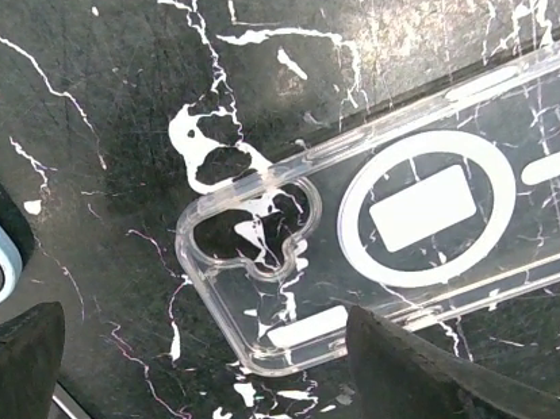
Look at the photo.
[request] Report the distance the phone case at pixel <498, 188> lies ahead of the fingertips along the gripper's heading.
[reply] The forward distance from the fingertips along the gripper's pointing direction to the phone case at pixel <498, 188> is 4.1 cm.
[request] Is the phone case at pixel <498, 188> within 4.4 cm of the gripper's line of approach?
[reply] no
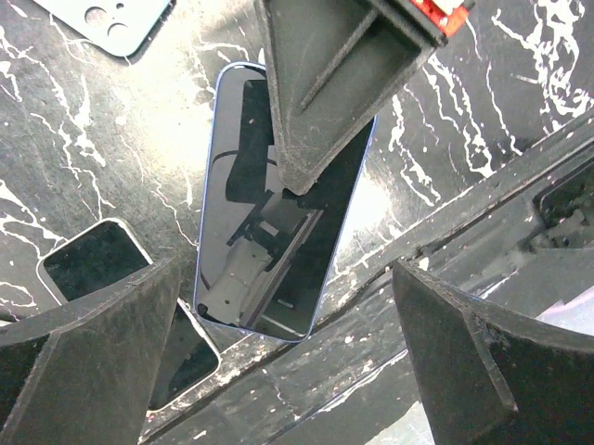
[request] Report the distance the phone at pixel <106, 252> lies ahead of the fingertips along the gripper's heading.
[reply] The forward distance from the fingertips along the gripper's pointing direction to the phone at pixel <106, 252> is 7.4 cm.
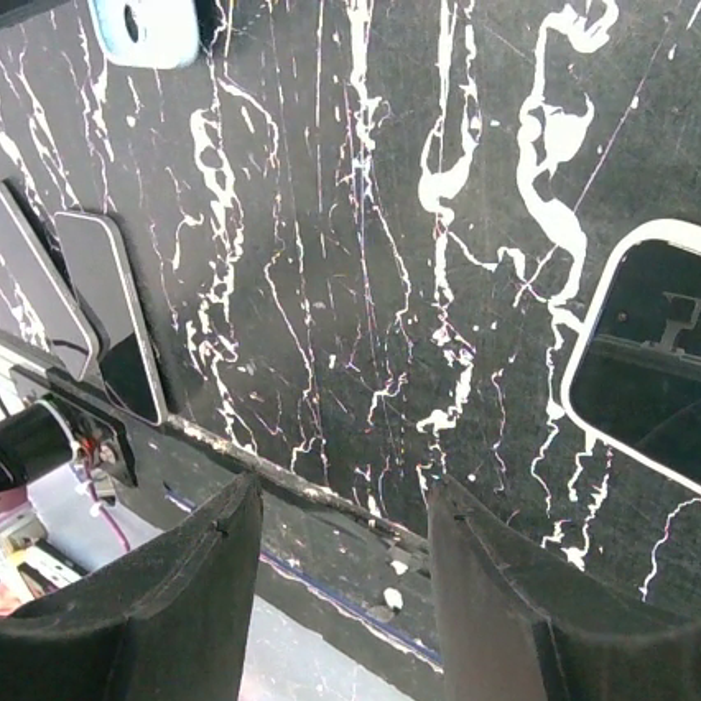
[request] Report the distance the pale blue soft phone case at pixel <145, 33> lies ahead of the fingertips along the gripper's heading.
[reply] The forward distance from the fingertips along the gripper's pointing direction to the pale blue soft phone case is 22.9 cm.
